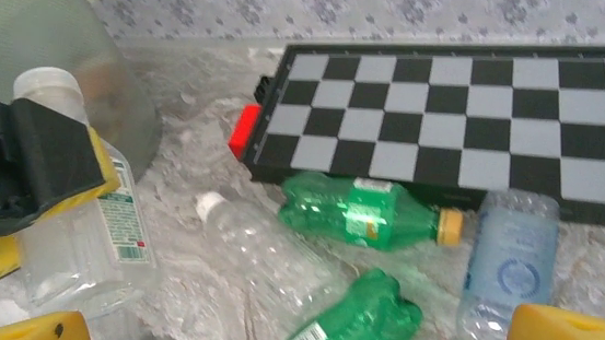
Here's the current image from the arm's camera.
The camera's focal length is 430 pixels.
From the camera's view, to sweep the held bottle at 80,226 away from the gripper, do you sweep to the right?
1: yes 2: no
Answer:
2
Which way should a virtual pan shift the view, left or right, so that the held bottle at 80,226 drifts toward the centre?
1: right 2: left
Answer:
2
